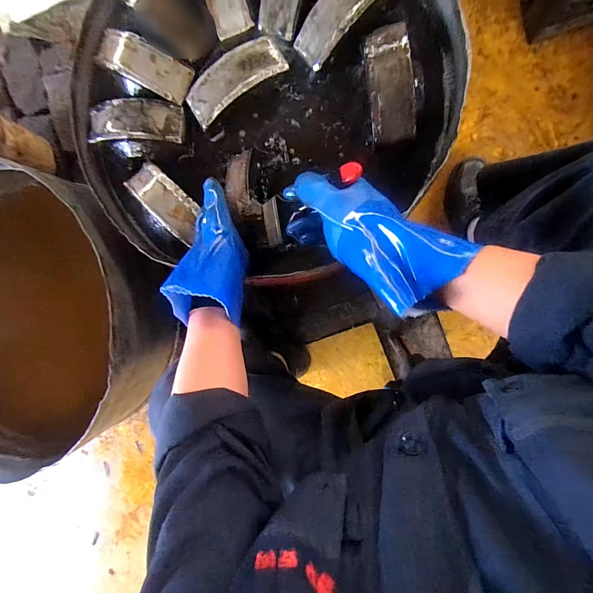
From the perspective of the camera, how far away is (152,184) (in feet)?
1.57

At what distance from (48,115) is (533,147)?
1.22m

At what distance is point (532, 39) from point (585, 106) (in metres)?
0.20

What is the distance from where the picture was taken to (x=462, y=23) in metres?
0.41

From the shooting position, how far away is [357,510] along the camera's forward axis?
0.811ft

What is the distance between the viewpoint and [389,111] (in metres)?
0.43

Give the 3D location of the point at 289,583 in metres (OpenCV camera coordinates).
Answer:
(-0.004, 0.171, 0.188)

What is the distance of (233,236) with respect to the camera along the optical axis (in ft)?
1.39

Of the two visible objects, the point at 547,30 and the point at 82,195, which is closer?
the point at 82,195

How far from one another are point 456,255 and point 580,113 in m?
0.77

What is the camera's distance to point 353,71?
47.8 cm

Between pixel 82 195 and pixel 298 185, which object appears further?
pixel 82 195

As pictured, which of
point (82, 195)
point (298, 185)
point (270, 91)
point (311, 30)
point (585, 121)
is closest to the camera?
point (298, 185)

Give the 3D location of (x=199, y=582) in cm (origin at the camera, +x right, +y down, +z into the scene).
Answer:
(-6.1, 18.1, 20.0)

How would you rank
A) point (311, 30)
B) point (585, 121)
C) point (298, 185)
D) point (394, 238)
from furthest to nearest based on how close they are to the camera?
point (585, 121), point (311, 30), point (298, 185), point (394, 238)

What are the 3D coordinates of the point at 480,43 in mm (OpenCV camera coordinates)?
(431, -592, 738)

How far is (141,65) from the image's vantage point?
471 mm

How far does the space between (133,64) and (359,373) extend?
2.478 ft

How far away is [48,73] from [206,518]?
109.4 cm

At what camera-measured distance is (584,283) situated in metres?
0.22

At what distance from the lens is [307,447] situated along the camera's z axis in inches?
15.60

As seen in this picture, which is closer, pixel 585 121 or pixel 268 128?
pixel 268 128

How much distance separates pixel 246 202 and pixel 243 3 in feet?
0.94
